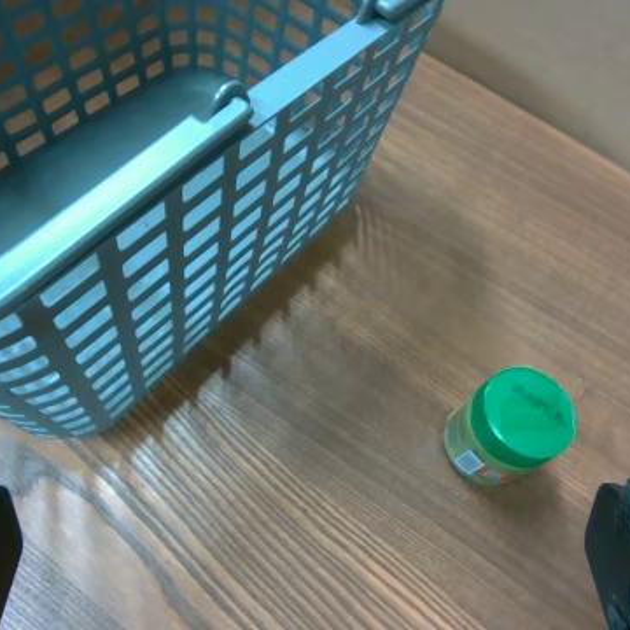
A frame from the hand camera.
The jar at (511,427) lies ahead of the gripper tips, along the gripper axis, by 9.2 in.
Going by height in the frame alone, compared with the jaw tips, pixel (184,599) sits lower.
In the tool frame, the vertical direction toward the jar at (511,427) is down.
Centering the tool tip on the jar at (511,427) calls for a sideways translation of 5.4 in right.
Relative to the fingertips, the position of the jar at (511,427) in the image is higher.
